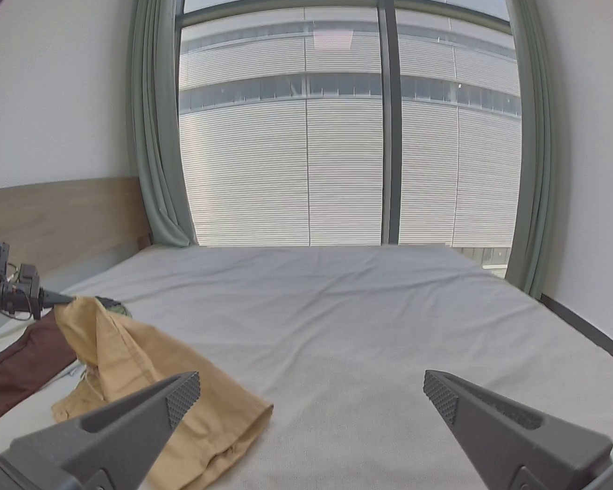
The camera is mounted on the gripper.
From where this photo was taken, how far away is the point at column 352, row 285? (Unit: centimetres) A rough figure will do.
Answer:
86 centimetres
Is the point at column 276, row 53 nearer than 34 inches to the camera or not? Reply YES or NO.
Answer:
NO
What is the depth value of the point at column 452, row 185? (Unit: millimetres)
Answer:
1345 millimetres
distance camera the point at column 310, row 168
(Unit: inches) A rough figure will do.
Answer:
58 inches
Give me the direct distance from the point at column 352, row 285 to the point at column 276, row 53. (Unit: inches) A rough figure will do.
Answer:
58 inches
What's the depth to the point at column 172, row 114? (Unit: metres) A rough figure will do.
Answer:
1.28 metres
